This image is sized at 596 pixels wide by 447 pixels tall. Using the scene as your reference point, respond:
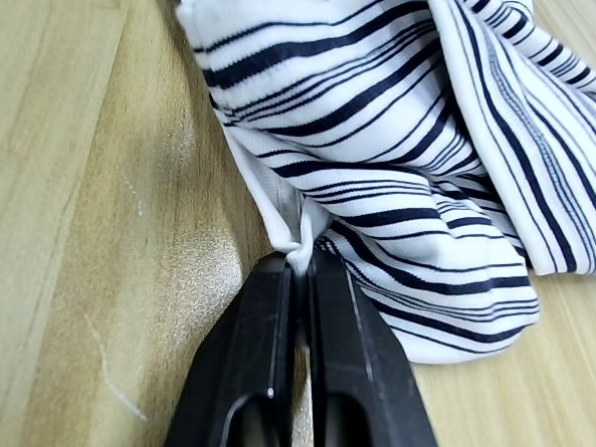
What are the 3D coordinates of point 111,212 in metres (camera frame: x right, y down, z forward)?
(-0.054, -0.003, 0.091)

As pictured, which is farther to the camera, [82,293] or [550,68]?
[550,68]

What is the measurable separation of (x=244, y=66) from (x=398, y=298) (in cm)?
7.5

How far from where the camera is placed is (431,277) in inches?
3.37

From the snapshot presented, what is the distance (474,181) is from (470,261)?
0.04 m

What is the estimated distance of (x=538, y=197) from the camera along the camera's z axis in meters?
0.12

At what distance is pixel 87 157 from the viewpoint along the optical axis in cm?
9.5

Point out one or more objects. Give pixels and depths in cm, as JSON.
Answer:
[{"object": "T-shirt", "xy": [387, 131], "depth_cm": 8.2}]

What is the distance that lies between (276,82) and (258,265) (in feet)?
0.15

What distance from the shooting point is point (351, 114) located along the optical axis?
77mm

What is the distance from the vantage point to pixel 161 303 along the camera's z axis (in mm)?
86

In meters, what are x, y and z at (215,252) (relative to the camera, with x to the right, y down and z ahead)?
(-0.026, 0.009, 0.096)

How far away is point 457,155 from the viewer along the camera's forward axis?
104mm

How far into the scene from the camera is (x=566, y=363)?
0.13m

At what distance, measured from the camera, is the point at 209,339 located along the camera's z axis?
0.06m

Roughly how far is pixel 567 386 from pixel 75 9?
0.797 ft

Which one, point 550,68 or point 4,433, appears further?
point 550,68

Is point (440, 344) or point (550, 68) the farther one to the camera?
point (550, 68)
